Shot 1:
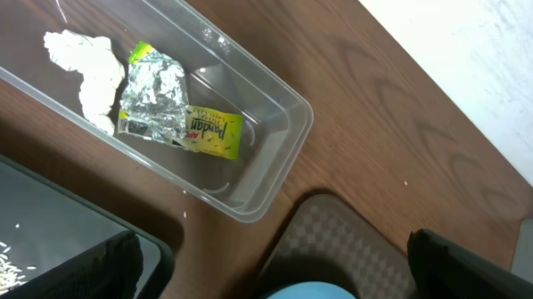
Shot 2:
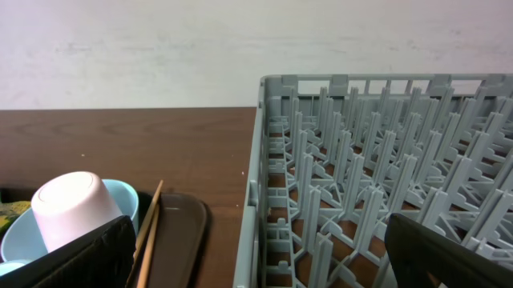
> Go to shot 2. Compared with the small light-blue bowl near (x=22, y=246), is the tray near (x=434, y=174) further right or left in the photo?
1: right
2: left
1: right
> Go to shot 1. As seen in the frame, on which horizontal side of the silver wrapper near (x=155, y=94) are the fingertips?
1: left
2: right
2: right
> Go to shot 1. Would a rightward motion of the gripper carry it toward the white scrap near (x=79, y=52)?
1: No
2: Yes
1: No
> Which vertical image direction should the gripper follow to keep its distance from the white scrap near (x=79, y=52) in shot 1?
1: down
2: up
1: down
